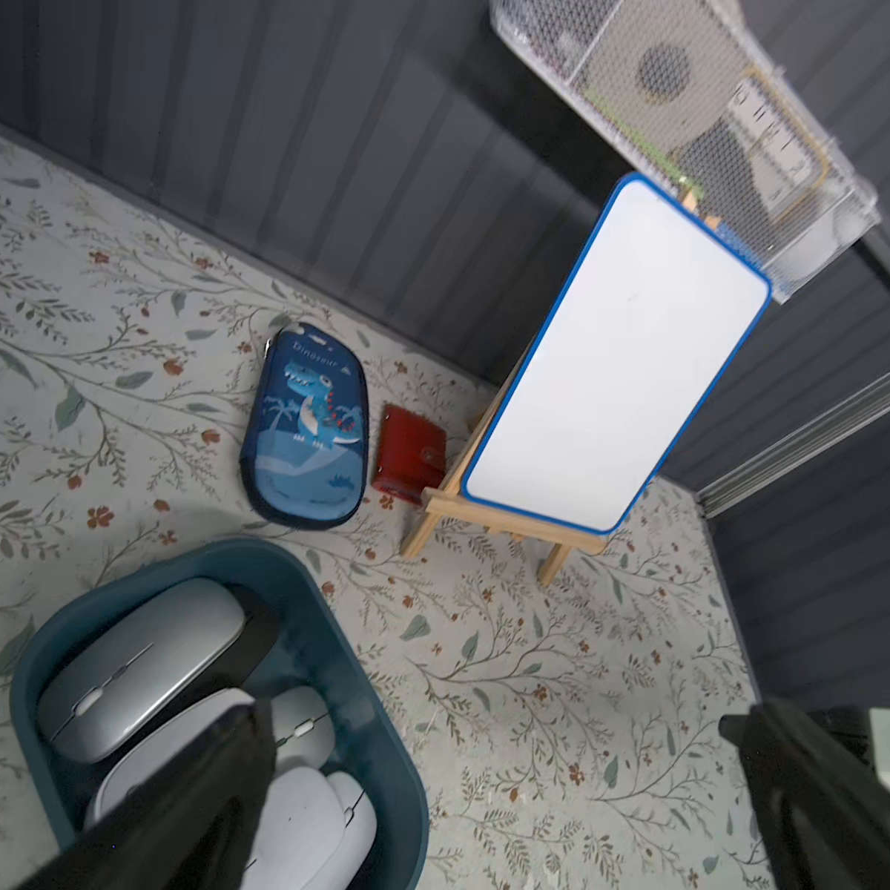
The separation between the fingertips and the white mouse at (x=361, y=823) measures 331 mm.
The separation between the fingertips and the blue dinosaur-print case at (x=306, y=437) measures 415 mm.
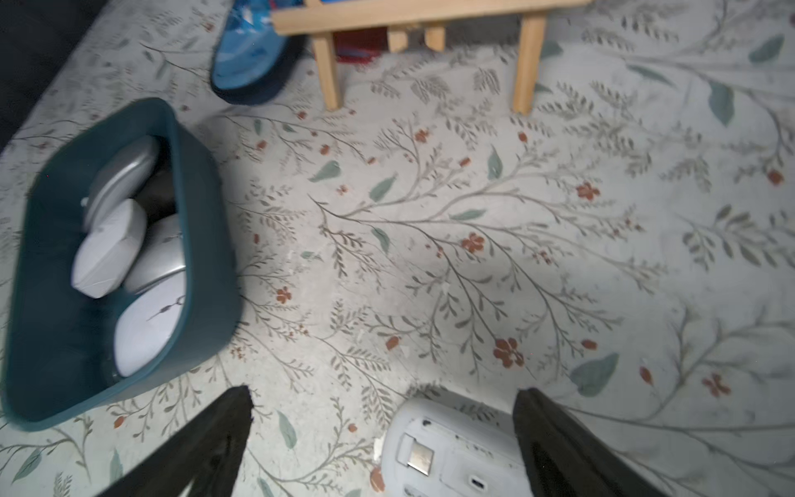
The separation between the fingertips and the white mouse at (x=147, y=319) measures 236 mm.
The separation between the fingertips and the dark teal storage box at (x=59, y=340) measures 305 mm.
